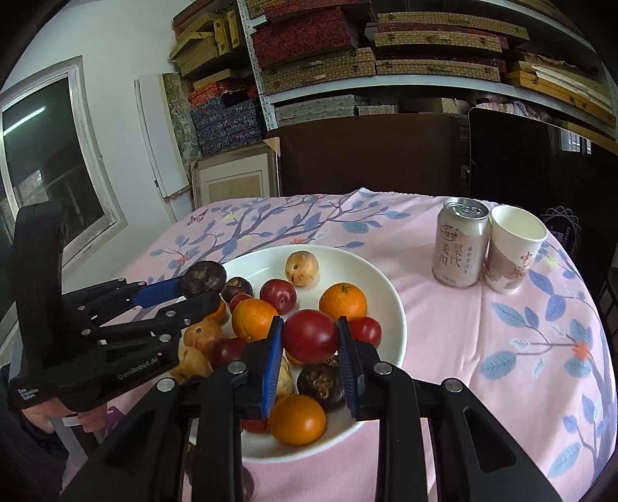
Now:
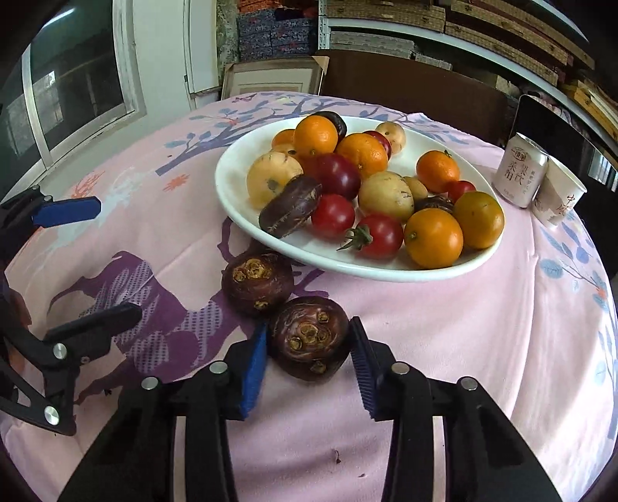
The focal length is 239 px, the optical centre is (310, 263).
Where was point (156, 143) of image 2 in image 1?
hidden
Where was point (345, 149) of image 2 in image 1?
[235, 323]
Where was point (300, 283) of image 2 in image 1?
hidden
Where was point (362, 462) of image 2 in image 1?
out of view
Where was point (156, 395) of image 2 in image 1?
on the gripper
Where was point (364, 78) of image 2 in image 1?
[316, 150]
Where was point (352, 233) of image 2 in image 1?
hidden
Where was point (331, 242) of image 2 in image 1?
hidden
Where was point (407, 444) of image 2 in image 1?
on the gripper
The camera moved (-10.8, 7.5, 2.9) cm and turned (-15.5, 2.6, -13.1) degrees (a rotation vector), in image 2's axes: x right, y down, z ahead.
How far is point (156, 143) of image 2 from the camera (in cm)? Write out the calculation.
In image 1: hidden, so can't triangulate
Estimated depth ≈ 30.9 cm
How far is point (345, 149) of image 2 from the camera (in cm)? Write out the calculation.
In image 1: (235, 323)
Lens distortion: too large to triangulate
Estimated depth ≈ 17.7 cm
